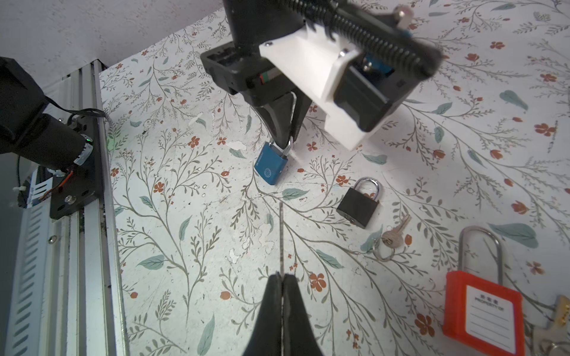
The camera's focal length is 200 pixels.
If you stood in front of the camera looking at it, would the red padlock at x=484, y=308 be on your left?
Yes
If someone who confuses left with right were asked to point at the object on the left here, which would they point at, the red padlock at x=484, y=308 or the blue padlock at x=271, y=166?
The red padlock
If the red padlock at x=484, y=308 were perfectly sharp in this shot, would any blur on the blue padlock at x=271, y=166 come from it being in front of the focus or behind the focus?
Behind the focus
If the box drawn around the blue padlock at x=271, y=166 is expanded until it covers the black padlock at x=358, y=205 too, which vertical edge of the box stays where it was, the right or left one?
Left
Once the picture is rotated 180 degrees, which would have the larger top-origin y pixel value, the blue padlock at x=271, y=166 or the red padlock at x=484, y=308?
The blue padlock
